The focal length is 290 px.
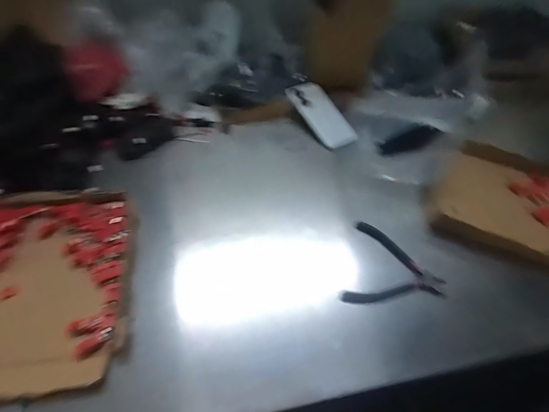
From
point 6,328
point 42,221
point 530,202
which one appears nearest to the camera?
point 6,328

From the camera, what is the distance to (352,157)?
0.54 m

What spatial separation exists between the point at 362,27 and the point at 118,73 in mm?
509

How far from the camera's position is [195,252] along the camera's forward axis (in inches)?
23.61

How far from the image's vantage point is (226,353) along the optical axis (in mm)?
572

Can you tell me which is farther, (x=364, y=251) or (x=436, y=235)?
(x=364, y=251)

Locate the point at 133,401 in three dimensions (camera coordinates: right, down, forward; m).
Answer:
(-0.231, 0.322, 0.481)

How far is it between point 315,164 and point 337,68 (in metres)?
0.27

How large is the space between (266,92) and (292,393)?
597 millimetres

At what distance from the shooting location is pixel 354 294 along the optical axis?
39.5cm

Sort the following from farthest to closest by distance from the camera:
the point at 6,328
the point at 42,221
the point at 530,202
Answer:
the point at 530,202 > the point at 42,221 > the point at 6,328

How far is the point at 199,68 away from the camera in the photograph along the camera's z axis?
1.978 feet

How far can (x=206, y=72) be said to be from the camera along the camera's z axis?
0.61 m

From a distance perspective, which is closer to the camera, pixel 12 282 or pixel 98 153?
pixel 12 282

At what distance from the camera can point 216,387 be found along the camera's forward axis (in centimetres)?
53.8

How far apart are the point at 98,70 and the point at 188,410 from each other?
0.65 metres

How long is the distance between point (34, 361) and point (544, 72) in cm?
143.9

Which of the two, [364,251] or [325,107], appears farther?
[325,107]

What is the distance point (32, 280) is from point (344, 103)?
2.218 feet

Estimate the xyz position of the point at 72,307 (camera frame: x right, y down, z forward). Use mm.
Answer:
(-306, 154, 444)

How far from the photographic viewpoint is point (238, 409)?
0.53 m

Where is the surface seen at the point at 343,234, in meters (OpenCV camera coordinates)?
(0.132, 0.054, 0.562)

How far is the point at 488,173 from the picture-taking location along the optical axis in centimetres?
54.6
